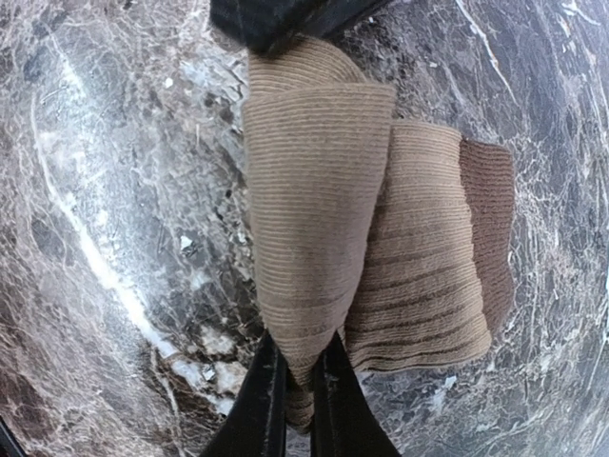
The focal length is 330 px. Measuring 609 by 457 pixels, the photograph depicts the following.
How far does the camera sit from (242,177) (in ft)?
0.30

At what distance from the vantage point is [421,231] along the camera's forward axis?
3.66 inches

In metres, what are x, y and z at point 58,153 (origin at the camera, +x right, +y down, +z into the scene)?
(-0.071, -0.023, 0.078)

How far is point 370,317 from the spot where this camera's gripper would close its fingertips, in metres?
0.02

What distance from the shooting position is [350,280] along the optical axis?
0.238 feet

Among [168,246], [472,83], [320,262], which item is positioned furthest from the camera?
[472,83]

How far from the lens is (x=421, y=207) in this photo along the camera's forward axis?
93 mm

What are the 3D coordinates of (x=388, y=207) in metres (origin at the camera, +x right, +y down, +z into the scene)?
(0.027, -0.006, 0.090)

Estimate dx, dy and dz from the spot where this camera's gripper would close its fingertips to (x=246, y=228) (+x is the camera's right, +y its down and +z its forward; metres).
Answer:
(-0.015, -0.030, 0.012)

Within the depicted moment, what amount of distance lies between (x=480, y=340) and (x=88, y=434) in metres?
0.14

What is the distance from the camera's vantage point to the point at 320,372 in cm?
6.2

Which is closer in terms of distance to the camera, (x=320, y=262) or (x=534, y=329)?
(x=320, y=262)

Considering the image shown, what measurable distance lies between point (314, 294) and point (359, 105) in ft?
0.13

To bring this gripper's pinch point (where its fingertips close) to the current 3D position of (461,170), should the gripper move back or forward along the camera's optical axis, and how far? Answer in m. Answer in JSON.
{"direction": "forward", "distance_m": 0.023}

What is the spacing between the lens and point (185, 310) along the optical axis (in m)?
0.09

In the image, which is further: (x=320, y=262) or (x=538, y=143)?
(x=538, y=143)

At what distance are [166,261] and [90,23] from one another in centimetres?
8.2

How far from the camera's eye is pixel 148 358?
3.47 inches

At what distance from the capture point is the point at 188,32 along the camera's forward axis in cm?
8.5

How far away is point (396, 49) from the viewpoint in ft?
0.33

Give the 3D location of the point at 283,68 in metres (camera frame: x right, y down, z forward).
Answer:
(-0.003, -0.035, 0.065)

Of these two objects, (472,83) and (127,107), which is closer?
(127,107)

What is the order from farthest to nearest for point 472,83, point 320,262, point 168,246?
point 472,83, point 168,246, point 320,262

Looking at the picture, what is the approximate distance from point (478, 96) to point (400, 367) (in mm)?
107

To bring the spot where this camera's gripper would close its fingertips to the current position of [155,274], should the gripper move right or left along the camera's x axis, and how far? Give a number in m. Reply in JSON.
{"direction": "left", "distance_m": 0.041}

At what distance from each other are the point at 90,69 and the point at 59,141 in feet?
0.08

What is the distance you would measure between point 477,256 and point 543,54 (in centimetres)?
12.3
